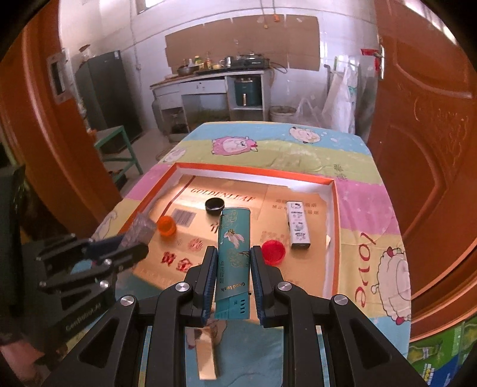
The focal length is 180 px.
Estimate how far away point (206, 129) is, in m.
0.563
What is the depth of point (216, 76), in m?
1.336
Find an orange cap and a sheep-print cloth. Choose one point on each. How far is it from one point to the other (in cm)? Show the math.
Orange cap: at (166, 225), depth ≈ 25.8 cm
Sheep-print cloth: at (373, 276), depth ≈ 17.8 cm
Difference in the image plane ≈ 29.1 cm
Depth difference = 25.8 − 17.8 = 8.0 cm
Distance = √(difference in the image plane² + depth difference²) = √(29.1² + 8.0²) = 30.2 cm
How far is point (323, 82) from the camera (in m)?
1.442
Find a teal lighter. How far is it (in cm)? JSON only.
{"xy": [232, 302], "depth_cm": 10.3}
